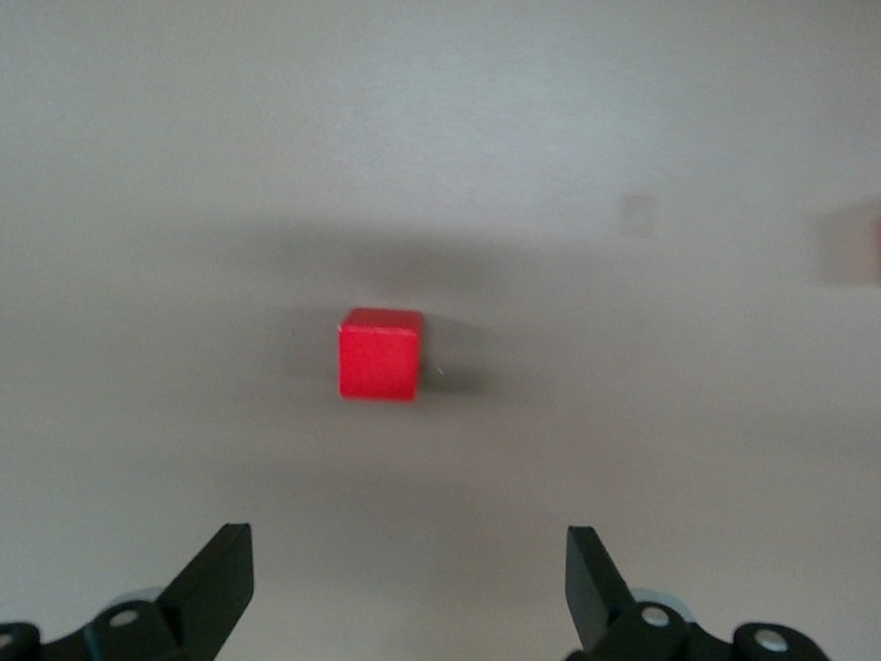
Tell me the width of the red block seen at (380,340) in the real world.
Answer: 5.0 centimeters, roughly.
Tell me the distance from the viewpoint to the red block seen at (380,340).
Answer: That's 33.2 centimeters.
